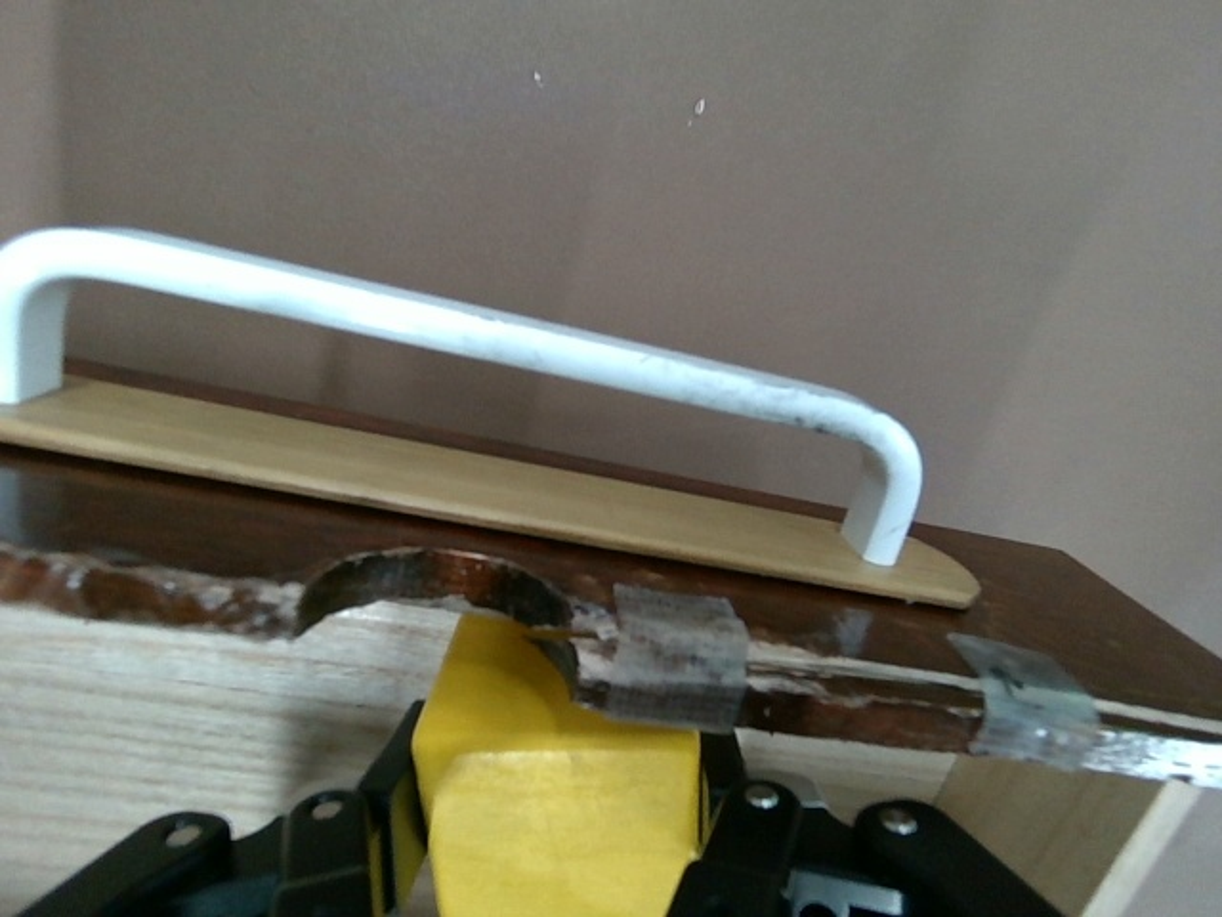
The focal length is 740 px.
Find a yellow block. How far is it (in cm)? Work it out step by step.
Pixel: (562, 810)
Edges: (417, 766), (697, 766)
Size in pixels = 697 - 417 = 280 px
Real size: about 4.9 cm
Distance = focal length * real size / size in pixels = 740 * 4.9 / 280 = 13.0 cm
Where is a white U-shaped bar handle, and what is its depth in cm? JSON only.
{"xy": [41, 262], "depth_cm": 11.1}
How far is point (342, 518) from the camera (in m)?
0.12
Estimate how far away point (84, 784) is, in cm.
18.2
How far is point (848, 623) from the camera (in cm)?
12.7
